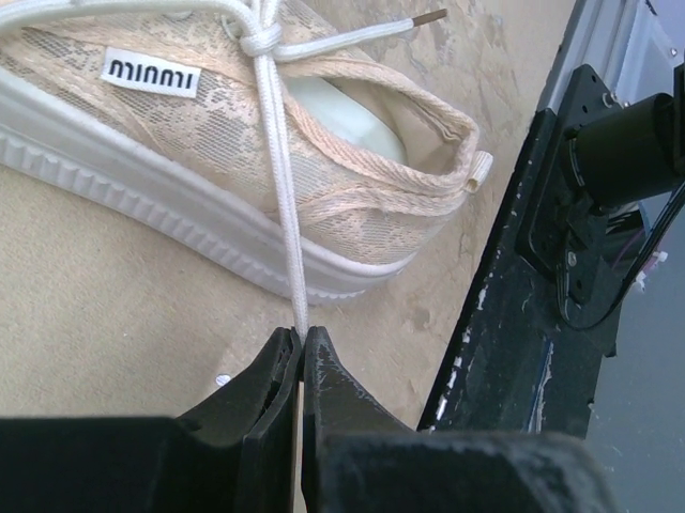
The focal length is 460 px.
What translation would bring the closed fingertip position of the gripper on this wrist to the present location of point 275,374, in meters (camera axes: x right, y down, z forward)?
(-0.002, -0.001, -0.048)

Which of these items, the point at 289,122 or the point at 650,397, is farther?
the point at 650,397

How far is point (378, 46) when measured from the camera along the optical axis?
0.26 meters

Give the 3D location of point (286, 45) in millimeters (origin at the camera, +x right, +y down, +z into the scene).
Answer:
(-16, -61, 133)

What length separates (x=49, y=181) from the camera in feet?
0.49

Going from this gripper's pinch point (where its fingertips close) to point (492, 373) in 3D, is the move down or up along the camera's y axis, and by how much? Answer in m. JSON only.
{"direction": "down", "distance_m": 0.038}

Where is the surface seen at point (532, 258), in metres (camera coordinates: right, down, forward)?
(0.118, 0.001, 0.291)

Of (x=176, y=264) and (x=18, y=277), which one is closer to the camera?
(x=18, y=277)

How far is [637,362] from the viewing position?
1.123ft

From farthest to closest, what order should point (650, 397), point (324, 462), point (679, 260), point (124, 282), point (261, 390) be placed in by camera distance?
point (679, 260)
point (650, 397)
point (124, 282)
point (261, 390)
point (324, 462)

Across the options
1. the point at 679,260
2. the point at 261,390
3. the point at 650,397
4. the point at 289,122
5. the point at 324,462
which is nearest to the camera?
the point at 324,462

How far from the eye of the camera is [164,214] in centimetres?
15.8

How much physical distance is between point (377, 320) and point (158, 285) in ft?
0.34

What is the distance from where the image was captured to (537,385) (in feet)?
0.90

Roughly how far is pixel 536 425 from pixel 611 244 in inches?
6.03

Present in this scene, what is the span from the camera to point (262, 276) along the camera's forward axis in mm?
180

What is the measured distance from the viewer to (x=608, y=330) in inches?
12.74

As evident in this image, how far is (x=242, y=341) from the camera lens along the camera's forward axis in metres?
0.18

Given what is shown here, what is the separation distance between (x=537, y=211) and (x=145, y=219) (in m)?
0.24

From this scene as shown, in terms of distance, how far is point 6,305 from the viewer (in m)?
0.14

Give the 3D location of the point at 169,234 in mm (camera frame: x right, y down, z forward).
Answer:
(-65, -8, 170)

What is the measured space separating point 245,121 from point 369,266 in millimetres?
67

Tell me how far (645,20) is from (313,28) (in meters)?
0.50

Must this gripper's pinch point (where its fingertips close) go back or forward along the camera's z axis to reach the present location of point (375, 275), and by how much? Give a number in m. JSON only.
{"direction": "forward", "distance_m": 0.022}

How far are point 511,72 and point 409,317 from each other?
0.21 metres

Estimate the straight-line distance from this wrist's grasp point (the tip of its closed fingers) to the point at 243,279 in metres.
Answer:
0.05

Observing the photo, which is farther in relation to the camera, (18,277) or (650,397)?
(650,397)
